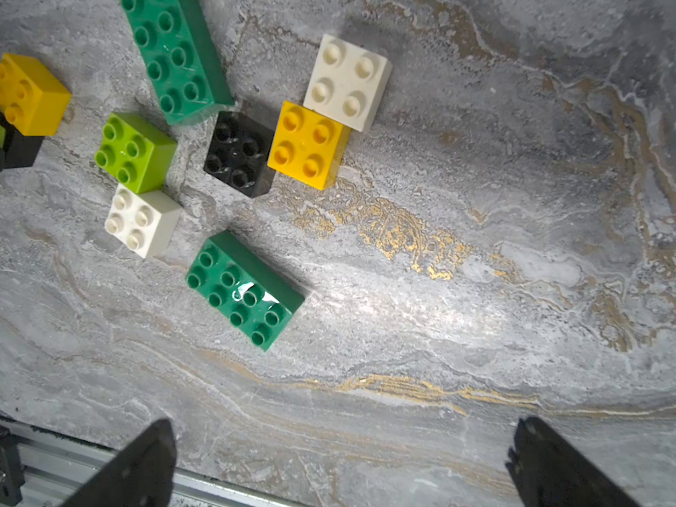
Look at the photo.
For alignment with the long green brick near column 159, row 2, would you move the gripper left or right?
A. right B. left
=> B.
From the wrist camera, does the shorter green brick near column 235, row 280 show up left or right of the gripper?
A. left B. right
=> A.
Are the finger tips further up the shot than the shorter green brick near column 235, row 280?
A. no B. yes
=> A.
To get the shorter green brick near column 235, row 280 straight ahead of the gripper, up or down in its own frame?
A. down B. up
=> A.
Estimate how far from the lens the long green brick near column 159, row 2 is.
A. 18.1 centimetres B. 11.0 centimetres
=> A.
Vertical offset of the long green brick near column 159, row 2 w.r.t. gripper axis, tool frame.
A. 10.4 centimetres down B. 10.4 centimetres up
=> B.
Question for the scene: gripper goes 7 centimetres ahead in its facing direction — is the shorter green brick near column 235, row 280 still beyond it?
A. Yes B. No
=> A.
